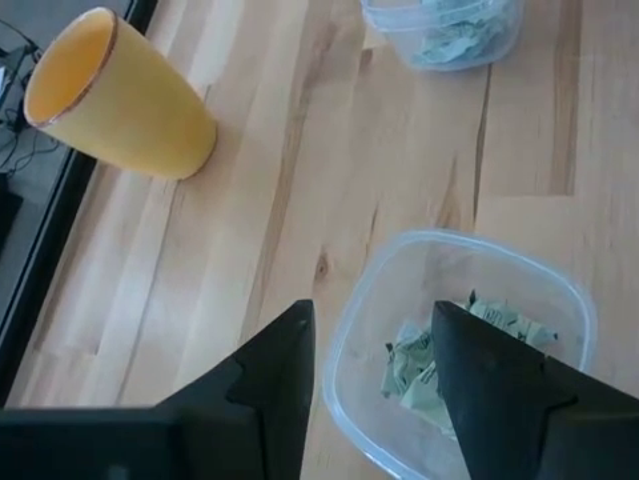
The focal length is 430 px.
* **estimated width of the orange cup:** 0.078 m
